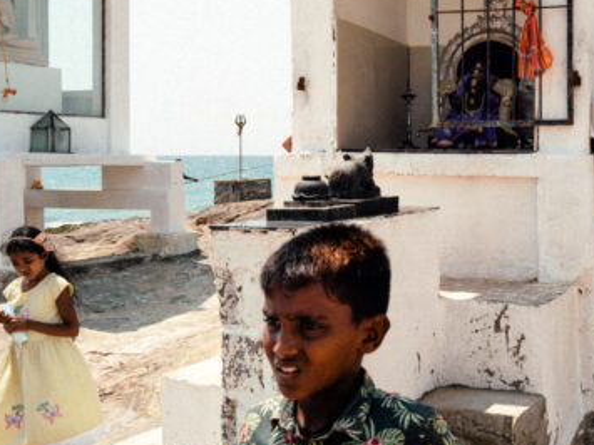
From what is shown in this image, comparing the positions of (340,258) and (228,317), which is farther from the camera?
(228,317)

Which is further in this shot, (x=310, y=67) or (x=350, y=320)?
(x=310, y=67)

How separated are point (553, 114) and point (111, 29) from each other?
8.76 metres

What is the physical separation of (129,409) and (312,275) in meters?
4.24

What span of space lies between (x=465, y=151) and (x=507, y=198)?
0.43 meters

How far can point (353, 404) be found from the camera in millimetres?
1714

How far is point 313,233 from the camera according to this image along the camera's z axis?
1790mm

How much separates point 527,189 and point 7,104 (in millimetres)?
8151

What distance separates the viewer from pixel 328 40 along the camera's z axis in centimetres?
488

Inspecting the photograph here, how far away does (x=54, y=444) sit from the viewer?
3.99 m

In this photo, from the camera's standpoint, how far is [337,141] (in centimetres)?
498

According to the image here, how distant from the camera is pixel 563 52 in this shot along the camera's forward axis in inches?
173

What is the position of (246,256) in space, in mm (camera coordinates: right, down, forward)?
(-183, 126, 2905)

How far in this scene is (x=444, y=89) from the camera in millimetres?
6797

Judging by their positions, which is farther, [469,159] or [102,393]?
[102,393]

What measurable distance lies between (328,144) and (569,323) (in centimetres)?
185

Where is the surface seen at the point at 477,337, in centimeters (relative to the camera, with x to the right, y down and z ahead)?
(88, 56, 373)

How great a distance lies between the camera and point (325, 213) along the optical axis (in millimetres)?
3079

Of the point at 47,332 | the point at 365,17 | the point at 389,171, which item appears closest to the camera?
the point at 47,332

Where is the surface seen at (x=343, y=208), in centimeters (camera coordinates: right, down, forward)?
(19, -6, 312)

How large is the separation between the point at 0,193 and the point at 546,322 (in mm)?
7497

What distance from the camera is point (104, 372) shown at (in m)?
6.45

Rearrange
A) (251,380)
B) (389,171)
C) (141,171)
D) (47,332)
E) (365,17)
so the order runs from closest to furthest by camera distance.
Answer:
(251,380) → (47,332) → (389,171) → (365,17) → (141,171)
